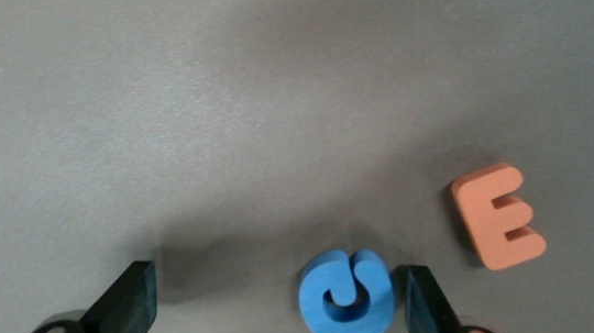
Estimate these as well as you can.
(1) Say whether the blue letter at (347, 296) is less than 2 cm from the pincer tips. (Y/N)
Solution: N
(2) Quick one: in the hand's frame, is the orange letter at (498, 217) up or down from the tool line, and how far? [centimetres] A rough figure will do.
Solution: 4 cm up
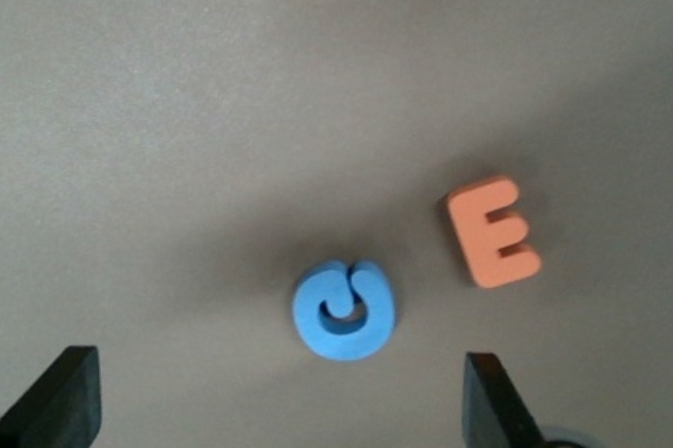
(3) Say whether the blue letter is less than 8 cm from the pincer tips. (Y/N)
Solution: Y
